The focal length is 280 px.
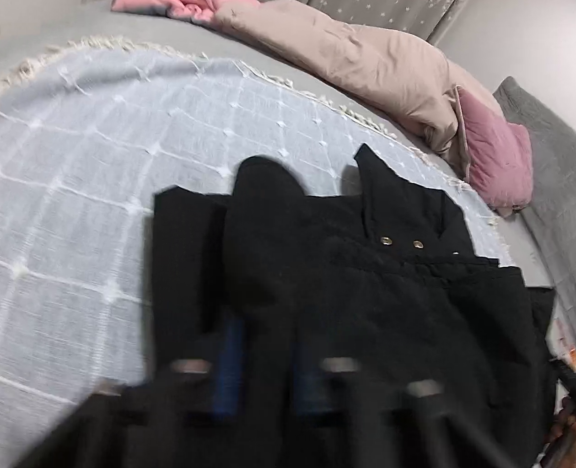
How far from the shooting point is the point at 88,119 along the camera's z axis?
0.196 m

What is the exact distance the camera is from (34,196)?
0.436 feet

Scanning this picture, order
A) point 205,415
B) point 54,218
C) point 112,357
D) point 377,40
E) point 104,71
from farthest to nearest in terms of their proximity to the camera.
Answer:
point 377,40 > point 104,71 > point 54,218 > point 112,357 > point 205,415

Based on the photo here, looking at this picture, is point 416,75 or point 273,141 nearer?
point 273,141

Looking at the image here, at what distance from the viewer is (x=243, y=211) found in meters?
0.158

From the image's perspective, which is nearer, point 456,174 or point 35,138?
point 35,138

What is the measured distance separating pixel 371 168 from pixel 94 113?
0.307 m

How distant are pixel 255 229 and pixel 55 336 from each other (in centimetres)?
12.4

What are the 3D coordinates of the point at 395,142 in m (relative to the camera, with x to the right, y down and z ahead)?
(0.243, -0.205, 0.580)

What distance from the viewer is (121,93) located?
0.785 ft

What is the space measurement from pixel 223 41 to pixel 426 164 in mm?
550

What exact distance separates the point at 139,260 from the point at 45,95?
0.228 m

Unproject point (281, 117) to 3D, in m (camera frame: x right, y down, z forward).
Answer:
(-0.007, -0.159, 0.362)

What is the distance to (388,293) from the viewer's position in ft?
0.713

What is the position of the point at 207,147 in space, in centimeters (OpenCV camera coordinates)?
(-7.4, -8.1, 24.7)

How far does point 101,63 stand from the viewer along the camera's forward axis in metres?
0.251

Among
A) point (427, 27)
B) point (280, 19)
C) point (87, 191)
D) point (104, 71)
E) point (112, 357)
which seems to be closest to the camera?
point (112, 357)

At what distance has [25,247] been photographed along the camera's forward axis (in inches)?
4.48

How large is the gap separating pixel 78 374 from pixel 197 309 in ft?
0.242

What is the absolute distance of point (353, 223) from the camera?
0.262 metres

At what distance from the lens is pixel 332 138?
0.399m

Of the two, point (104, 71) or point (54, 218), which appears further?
point (104, 71)

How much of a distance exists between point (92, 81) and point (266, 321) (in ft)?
1.033
